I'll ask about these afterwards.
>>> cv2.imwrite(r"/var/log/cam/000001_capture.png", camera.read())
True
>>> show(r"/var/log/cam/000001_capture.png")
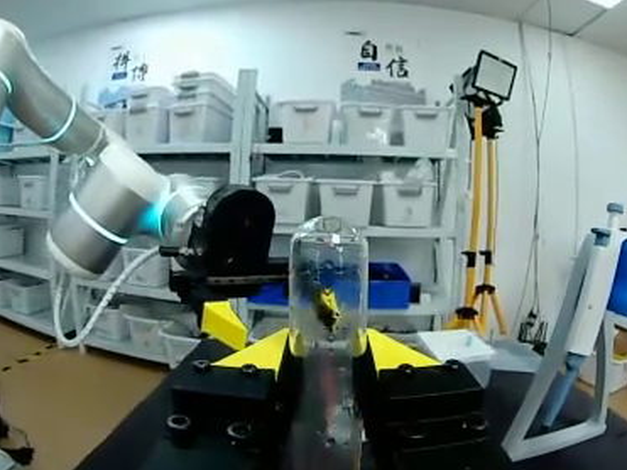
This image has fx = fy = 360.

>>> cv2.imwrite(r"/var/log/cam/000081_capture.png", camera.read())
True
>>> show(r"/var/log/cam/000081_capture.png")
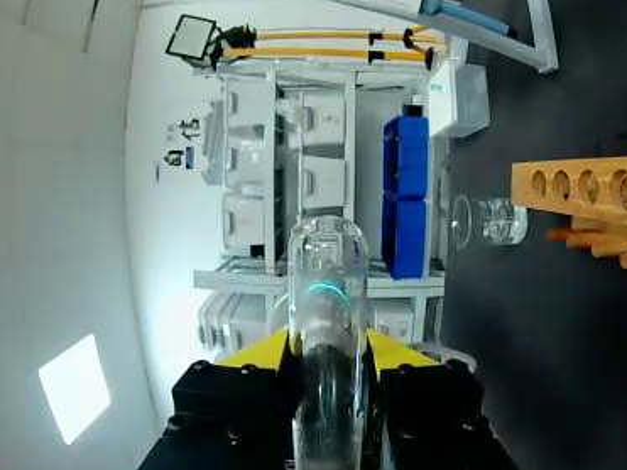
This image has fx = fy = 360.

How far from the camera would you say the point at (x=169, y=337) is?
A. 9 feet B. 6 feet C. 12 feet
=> A
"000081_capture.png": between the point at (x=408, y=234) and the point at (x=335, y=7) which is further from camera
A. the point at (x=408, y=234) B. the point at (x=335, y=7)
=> B
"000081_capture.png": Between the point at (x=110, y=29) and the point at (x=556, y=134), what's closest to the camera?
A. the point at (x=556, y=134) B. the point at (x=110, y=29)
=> A
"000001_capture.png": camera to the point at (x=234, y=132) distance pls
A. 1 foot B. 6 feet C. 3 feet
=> B
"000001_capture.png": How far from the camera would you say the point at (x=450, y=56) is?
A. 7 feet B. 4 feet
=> A
